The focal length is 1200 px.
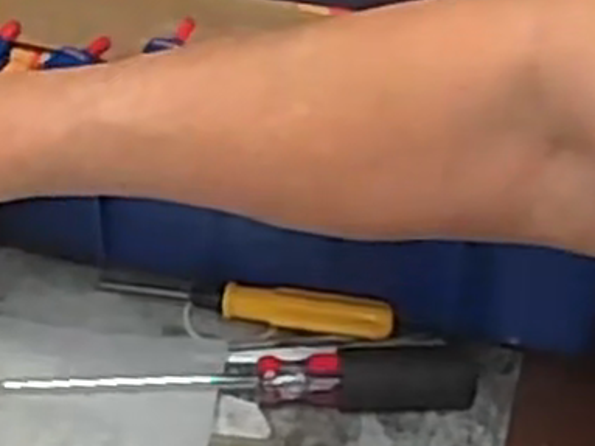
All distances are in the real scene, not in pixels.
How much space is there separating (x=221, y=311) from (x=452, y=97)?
0.186m

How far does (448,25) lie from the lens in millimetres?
347

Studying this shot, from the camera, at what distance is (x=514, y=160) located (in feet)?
1.119

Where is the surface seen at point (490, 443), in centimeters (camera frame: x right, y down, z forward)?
(7.1, 8.2, 44.8)

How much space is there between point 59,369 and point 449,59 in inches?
8.10

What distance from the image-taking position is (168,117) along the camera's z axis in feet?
1.208

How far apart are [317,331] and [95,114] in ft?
0.496

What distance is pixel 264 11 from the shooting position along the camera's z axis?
2.312 ft

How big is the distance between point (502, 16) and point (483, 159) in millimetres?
40

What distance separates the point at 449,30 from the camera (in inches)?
13.60

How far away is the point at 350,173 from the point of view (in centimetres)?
35.8

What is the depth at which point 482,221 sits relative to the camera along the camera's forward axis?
0.361 metres

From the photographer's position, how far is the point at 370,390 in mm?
451

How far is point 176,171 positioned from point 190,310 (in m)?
0.130

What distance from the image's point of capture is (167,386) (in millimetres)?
449

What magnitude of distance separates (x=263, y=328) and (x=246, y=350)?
0.016m

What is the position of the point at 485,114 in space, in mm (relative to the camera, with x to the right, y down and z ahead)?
(52, -30, 337)

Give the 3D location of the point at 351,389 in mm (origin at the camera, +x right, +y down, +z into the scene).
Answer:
(20, 63, 451)
